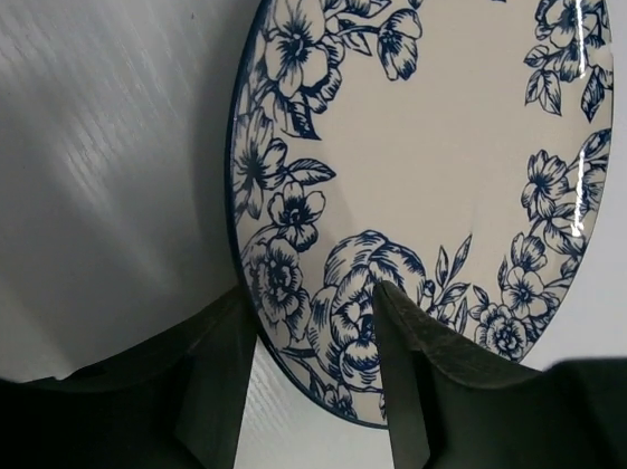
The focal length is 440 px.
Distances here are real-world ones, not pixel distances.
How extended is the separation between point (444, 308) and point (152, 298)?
0.129m

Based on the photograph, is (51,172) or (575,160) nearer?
(51,172)

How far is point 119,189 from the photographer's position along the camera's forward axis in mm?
121

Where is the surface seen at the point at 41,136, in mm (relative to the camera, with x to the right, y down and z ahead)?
(-66, -24, 109)

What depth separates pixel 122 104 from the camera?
118 mm

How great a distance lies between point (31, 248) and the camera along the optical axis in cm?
11.2

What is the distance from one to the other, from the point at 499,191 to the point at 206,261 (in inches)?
5.65

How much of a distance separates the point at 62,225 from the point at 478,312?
18.1 cm

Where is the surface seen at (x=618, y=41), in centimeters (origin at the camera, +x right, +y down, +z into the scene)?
(18.9, -11.9, 26.3)

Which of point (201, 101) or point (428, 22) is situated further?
point (428, 22)

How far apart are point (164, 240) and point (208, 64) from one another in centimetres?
5.3

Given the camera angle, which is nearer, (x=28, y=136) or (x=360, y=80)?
(x=28, y=136)

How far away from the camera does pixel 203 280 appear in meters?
0.139

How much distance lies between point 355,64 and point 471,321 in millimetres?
133

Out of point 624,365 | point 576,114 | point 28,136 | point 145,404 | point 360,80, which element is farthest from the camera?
point 576,114

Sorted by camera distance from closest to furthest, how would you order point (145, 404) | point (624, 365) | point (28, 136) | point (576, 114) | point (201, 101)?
point (624, 365) → point (145, 404) → point (28, 136) → point (201, 101) → point (576, 114)

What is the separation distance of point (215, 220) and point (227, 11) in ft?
0.201

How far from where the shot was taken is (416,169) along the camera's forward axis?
0.573ft

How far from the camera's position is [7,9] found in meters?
0.101

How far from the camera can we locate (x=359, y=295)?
166 mm

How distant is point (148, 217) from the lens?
4.97 inches

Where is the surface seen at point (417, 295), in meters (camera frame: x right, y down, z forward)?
(0.045, 0.026, 0.186)

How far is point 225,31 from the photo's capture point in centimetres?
12.9
